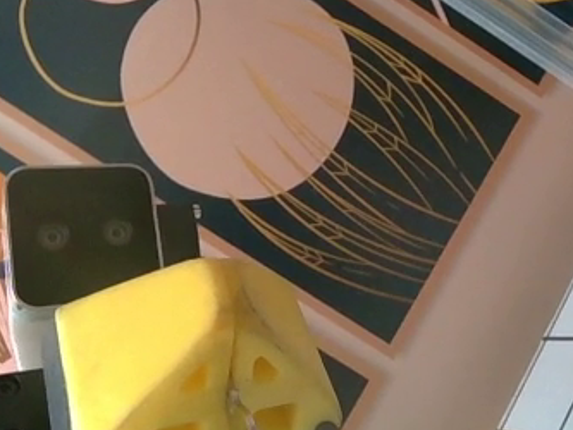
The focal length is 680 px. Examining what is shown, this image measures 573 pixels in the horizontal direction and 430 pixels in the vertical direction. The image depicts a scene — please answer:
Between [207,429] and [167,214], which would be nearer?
[207,429]

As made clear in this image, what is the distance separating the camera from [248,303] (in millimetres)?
117

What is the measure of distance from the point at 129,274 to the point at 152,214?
2.0 cm

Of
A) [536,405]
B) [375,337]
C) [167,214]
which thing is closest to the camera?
[167,214]

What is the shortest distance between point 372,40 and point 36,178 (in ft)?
2.041

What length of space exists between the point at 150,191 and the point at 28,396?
0.070m

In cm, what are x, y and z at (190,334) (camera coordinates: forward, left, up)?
(11.4, 1.6, -2.0)

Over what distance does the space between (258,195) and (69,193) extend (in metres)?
0.524

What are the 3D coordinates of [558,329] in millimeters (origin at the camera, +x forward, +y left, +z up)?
(626, -258, -109)

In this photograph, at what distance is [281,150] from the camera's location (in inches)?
29.03

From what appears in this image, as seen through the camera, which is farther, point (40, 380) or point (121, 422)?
point (40, 380)

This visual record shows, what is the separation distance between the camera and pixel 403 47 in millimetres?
772

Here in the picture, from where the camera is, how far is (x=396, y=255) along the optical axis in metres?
0.727

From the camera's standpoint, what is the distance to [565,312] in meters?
0.630

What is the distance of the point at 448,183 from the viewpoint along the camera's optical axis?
29.44 inches

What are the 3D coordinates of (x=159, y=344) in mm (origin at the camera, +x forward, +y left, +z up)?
(116, 21, -22)

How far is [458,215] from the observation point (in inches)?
29.20

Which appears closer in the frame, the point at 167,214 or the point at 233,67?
the point at 167,214

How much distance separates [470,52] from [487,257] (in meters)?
0.240

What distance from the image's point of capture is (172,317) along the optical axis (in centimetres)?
11.7

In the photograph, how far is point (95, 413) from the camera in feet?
0.377

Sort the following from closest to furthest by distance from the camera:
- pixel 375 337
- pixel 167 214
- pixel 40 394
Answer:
1. pixel 40 394
2. pixel 167 214
3. pixel 375 337

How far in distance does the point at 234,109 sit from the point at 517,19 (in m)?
0.339
